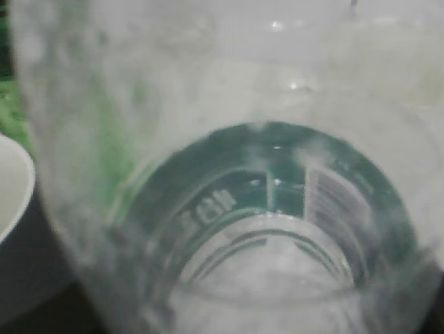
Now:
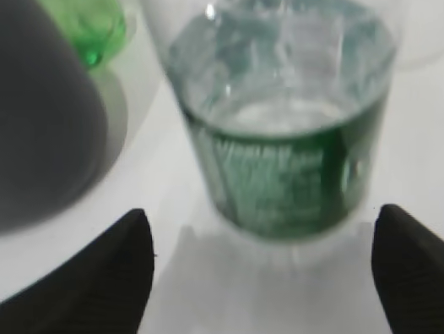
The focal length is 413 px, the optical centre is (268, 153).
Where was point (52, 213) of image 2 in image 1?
out of view
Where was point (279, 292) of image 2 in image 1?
out of view
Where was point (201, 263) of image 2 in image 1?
out of view
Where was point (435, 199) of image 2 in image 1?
out of view
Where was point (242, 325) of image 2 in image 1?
out of view
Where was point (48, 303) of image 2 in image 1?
on the gripper
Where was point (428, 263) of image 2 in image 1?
on the gripper
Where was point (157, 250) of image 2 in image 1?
out of view
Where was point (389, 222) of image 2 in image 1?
on the gripper
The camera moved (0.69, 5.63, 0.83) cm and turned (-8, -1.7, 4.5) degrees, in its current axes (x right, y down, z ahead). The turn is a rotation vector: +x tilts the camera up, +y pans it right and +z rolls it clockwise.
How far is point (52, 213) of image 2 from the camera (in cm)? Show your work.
In image 1: out of view, so can't triangulate
Depth by eye ≈ 16.8 cm
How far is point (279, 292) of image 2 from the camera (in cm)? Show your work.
In image 1: out of view, so can't triangulate
Depth by eye ≈ 14.5 cm
